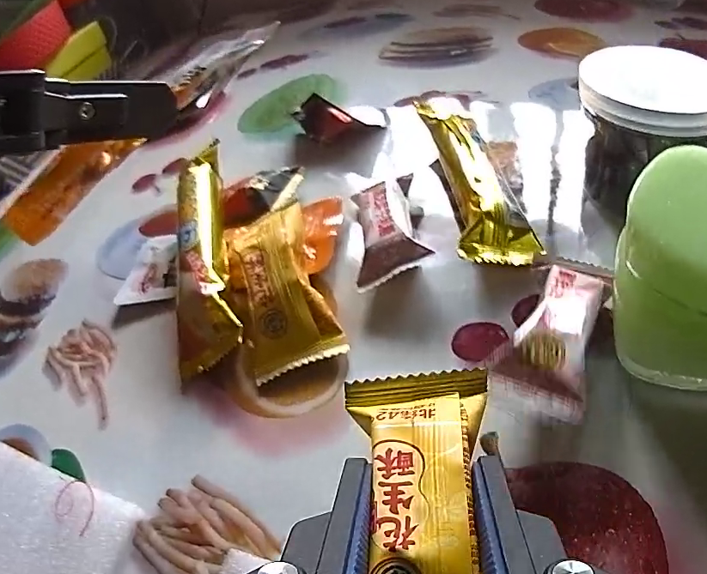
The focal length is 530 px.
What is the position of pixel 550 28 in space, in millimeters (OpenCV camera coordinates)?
(158, -223, 387)

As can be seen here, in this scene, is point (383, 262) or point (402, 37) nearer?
point (383, 262)

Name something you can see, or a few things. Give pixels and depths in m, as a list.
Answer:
- long gold bar [478, 190]: 0.210 m
- gold peanut candy packet [418, 524]: 0.101 m

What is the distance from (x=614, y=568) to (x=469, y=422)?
63 millimetres

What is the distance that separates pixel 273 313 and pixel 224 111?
264mm

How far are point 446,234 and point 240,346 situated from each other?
3.97 inches

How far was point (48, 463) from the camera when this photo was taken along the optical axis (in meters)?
0.205

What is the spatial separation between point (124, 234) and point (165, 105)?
0.180 metres

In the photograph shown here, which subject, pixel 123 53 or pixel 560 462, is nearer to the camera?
pixel 560 462

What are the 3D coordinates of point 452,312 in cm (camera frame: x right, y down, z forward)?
(3.8, 1.0, 19.9)

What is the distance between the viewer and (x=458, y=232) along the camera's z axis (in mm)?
229

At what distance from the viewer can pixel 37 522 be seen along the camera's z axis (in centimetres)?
17.7

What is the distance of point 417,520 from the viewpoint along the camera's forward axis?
0.332 ft

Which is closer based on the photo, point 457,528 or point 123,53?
point 457,528

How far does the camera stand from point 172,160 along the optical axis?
0.370m

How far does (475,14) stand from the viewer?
0.445 metres

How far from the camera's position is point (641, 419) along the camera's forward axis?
0.147 metres

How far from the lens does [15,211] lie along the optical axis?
0.162 metres
